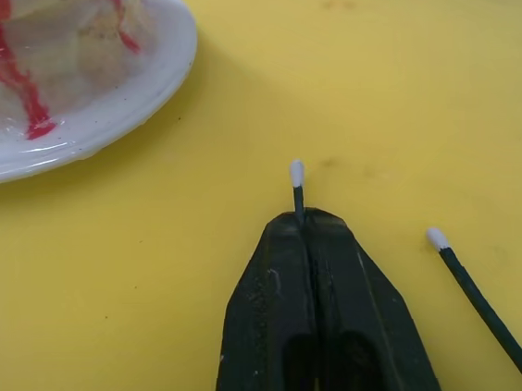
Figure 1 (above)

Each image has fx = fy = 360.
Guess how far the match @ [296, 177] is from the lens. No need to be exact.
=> 4 inches.
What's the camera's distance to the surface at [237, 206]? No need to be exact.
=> 4 inches.
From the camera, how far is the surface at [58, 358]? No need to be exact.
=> 3 inches.
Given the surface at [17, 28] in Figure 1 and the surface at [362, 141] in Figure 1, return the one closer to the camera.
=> The surface at [17, 28] in Figure 1.
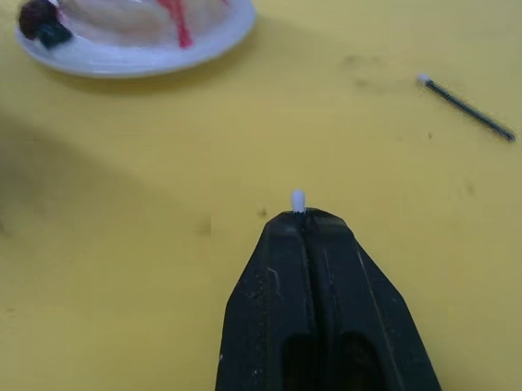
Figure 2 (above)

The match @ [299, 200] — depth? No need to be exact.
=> 4 inches.
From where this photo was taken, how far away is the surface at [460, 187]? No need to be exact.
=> 5 inches.
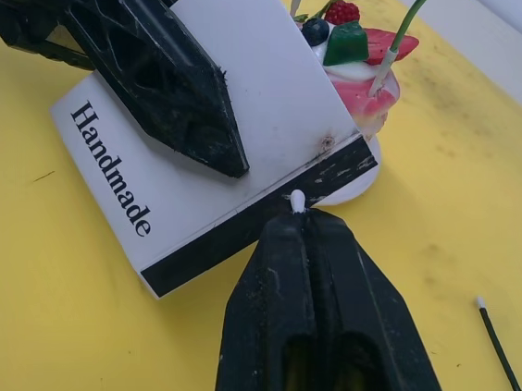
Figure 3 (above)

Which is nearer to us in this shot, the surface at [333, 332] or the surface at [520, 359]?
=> The surface at [333, 332].
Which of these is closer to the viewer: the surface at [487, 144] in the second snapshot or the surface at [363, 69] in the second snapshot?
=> The surface at [487, 144] in the second snapshot.
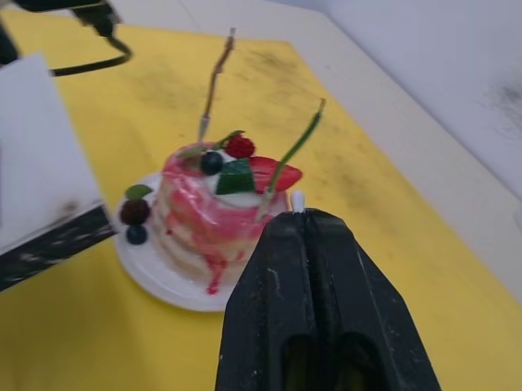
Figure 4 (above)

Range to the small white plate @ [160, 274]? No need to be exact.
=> 9 inches.
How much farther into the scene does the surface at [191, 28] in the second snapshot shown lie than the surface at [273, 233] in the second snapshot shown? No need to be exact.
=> 3 inches.
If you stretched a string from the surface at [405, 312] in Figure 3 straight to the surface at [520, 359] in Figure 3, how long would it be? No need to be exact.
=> 7 inches.
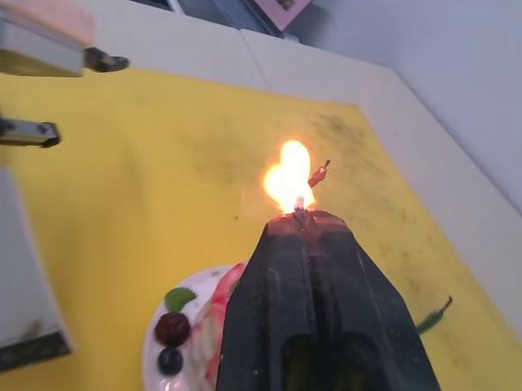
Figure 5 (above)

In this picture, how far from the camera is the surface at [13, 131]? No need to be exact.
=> 7 inches.
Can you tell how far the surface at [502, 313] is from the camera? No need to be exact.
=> 15 inches.
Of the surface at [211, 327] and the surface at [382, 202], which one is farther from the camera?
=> The surface at [382, 202].
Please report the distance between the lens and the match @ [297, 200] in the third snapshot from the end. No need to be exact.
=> 4 inches.
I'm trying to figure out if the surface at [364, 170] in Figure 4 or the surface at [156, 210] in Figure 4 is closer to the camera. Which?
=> The surface at [156, 210] in Figure 4.
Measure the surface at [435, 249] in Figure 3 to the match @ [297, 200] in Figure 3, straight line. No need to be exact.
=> 6 inches.
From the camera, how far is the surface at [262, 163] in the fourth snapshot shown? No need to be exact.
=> 9 inches.
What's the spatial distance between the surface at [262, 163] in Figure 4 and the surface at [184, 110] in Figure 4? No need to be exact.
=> 7 inches.
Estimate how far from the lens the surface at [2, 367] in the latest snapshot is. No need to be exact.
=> 7 inches.
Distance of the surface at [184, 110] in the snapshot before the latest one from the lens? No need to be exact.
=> 15 inches.
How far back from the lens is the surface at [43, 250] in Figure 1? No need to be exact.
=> 4 inches.
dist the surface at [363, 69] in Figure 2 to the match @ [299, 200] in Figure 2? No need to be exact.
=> 4 inches.
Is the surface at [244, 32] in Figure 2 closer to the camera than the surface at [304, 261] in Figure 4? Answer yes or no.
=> No.
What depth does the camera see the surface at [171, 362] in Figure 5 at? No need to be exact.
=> 8 inches.
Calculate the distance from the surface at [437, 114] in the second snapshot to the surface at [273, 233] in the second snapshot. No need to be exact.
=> 5 inches.
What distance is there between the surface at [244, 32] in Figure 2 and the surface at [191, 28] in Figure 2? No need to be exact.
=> 1 inch.
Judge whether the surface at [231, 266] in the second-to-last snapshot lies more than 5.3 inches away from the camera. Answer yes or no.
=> Yes.
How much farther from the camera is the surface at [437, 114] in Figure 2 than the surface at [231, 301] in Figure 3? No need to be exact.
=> 3 inches.
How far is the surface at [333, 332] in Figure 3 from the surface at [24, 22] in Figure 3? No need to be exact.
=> 5 inches.
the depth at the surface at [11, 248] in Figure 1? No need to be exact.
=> 4 inches.
